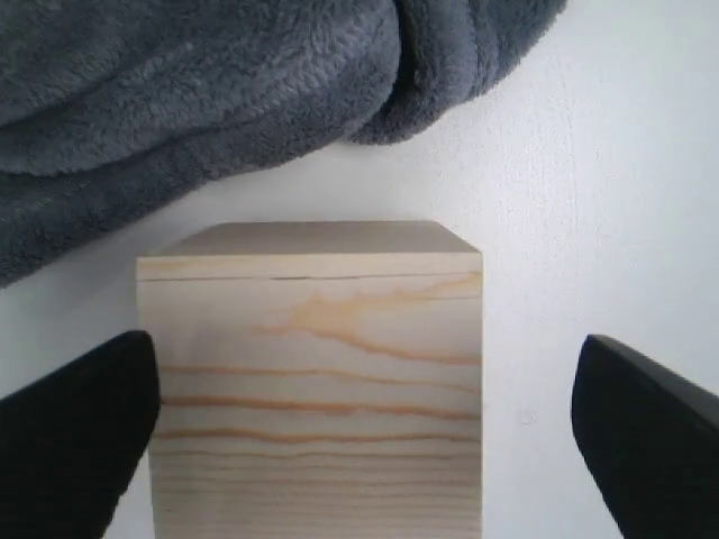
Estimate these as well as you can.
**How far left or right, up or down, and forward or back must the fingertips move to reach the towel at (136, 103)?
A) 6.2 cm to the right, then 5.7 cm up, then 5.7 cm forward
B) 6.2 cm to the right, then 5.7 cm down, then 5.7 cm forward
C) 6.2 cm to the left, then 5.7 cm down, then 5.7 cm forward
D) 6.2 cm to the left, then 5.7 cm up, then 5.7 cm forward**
D) 6.2 cm to the left, then 5.7 cm up, then 5.7 cm forward

